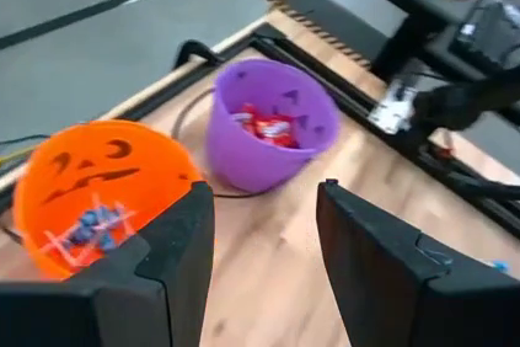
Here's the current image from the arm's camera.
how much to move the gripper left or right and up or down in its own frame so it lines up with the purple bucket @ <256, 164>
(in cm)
Right 2.1 cm, down 16.3 cm
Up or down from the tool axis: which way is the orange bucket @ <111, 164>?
Down
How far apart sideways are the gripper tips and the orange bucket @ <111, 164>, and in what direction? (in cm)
Left 15.5 cm
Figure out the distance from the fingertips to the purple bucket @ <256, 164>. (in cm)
About 40.8 cm
